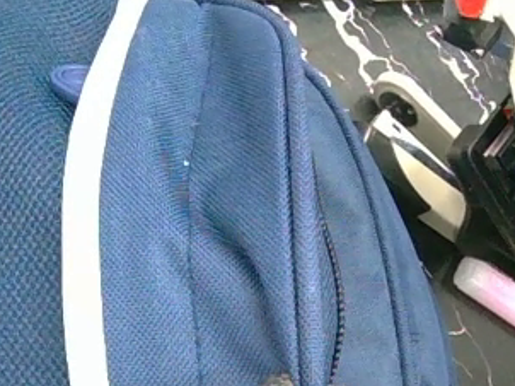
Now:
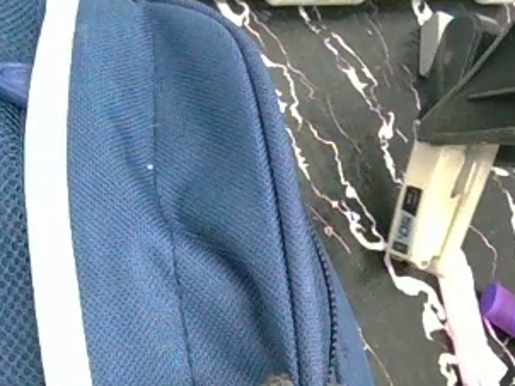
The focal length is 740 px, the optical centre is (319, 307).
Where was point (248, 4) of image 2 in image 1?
[352, 1]
